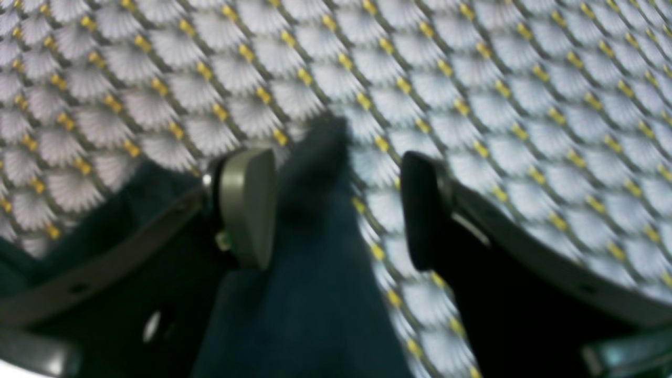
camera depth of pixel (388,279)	16.7 centimeters
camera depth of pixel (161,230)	7.1 centimeters
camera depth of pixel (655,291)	17.0 centimeters
